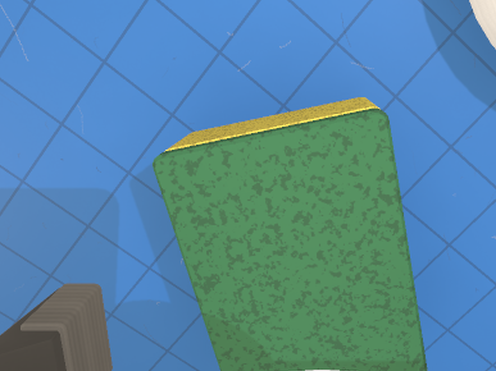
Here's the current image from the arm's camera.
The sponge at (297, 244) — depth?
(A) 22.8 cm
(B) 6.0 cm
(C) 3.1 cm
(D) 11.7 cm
D
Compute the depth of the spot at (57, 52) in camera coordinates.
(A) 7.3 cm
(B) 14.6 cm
B
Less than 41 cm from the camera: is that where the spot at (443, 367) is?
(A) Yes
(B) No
A
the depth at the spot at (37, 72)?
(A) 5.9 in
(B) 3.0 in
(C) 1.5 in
A
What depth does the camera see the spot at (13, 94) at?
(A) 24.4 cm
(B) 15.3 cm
B
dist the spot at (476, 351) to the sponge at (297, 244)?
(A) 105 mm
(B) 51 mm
A
